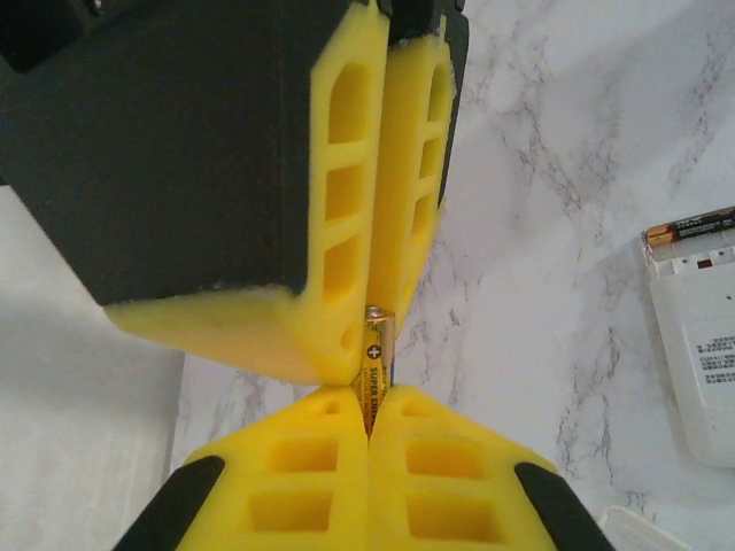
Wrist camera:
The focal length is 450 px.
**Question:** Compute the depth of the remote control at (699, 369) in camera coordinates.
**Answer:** It's about 8.5in away.

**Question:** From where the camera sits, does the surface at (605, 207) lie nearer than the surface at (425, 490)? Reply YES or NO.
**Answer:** NO.

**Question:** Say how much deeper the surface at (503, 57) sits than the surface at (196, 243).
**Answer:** Around 12.7in, I think.

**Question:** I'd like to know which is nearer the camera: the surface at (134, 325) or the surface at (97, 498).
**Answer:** It looks like the surface at (134, 325) is nearer.

